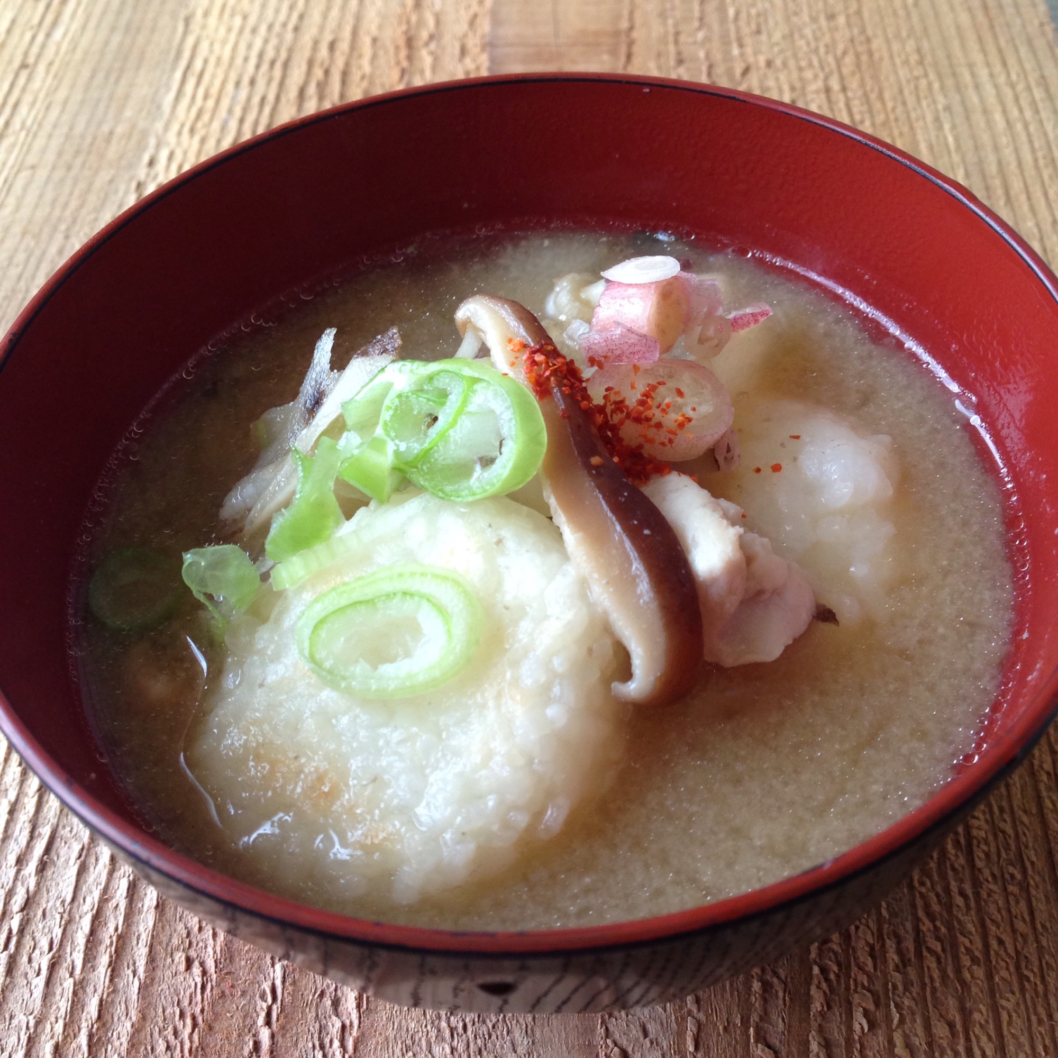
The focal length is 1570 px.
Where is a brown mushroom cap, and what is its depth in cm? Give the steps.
Position in the image: (605, 523)
Opposite edges: (494, 298), (687, 689)
Apparent size = √((687 − 494)² + (689 − 298)²) = 436 px
Physical size ≈ 4.6 cm
Distance = focal length × physical size / apparent size = 1570 × 4.6 / 436 = 16.6 cm
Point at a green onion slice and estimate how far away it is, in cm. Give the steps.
Position in the image: (390, 630)
Opposite edges: (297, 649), (481, 613)
Apparent size = √((481 − 297)² + (649 − 613)²) = 187 px
Physical size ≈ 2.0 cm
Distance = focal length × physical size / apparent size = 1570 × 2.0 / 187 = 16.8 cm
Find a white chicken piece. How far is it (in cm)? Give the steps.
Position in the image: (734, 576)
Opposite edges: (668, 475), (781, 653)
Apparent size = √((781 − 668)² + (653 − 475)²) = 211 px
Physical size ≈ 2.2 cm
Distance = focal length × physical size / apparent size = 1570 × 2.2 / 211 = 16.4 cm
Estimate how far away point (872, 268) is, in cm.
20.4
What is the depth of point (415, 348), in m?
0.207
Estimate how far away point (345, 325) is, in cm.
21.2
